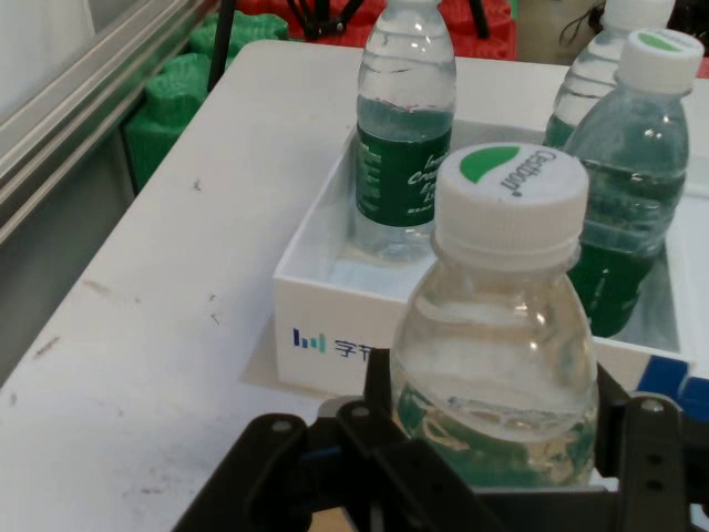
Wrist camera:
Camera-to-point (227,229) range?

0.49 m

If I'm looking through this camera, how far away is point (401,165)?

0.40 m

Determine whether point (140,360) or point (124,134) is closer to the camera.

Point (140,360)

